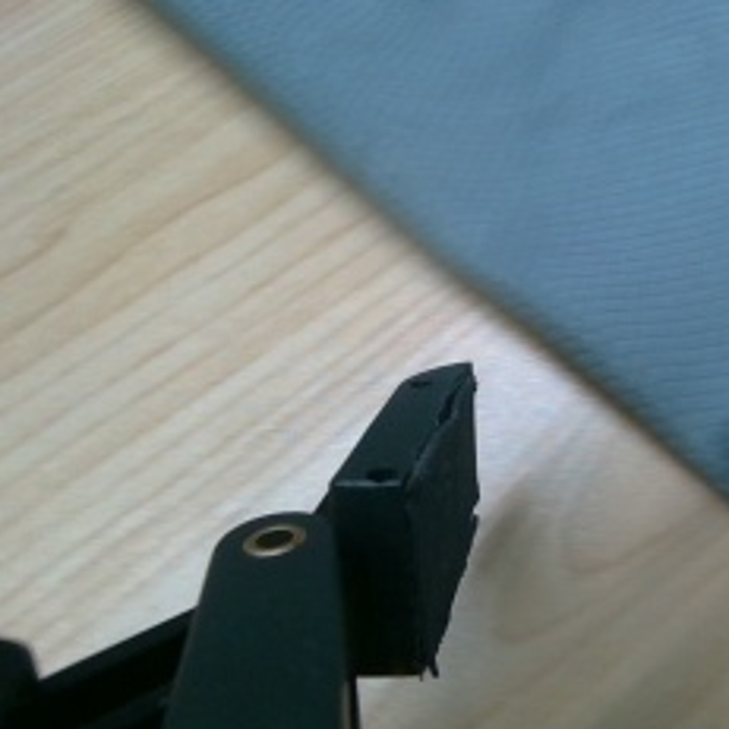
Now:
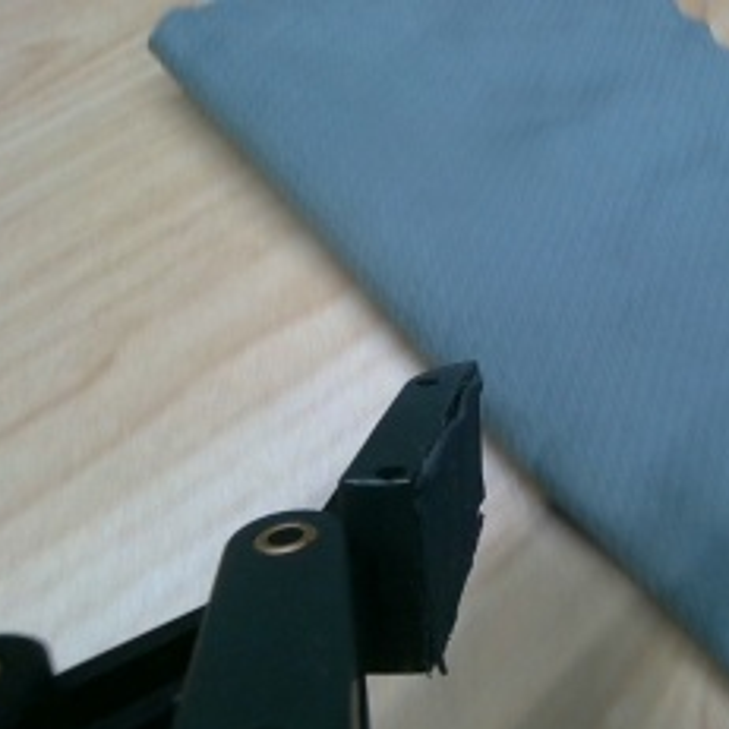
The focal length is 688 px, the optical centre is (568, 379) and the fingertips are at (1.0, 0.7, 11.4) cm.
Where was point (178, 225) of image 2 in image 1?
[134, 113]
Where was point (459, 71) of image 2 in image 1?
out of view
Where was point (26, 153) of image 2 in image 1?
[6, 61]
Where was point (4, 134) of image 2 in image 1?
out of view
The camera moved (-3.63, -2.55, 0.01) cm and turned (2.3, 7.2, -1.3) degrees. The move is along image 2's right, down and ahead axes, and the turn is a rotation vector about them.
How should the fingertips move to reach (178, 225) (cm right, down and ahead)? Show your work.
Match in image 1: (134, 113)
Lens distortion: small
With the camera's turn undone = (134, 113) rotated by (-2.3, -7.2, 1.3) degrees = (17, 110)
Shift in x = 17 - 178 = -161 px
Pixels from centre = 17 - 568 = -551 px
Depth = (focal length * move right - pixels from centre * move ahead) / shift = (688 * (-3.63) - (-551) * 0.01) / (-161) = (-2497.44 - (-5.51)) / (-161) = -2491.93 / (-161) = 15.5 cm
Right of the camera = (x - centre x) * depth / focal length = (178 - 568) * 15.5 / 688 = -8.8 cm
Down from the camera = (y - centre y) * depth / focal length = (225 - 379) * 15.5 / 688 = -3.5 cm
From the fingertips = (right, down, depth) - fingertips = (-8.8, -3.5, 15.5) - (1.0, 0.7, 11.4) = (-9.8, -4.2, 4.1) cm
Between the fingers? no
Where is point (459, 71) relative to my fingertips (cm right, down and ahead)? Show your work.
Match in image 1: out of view, so can't triangulate
Depth ~ 17.5 cm
Right of the camera = (x - centre x) * depth / focal length = (459 - 568) * 17.5 / 688 = -2.8 cm
Down from the camera = (y - centre y) * depth / focal length = (71 - 379) * 17.5 / 688 = -7.8 cm
From the fingertips = (right, down, depth) - fingertips = (-2.8, -7.8, 17.5) - (1.0, 0.7, 11.4) = (-3.8, -8.5, 6.1) cm
Between the fingers? no
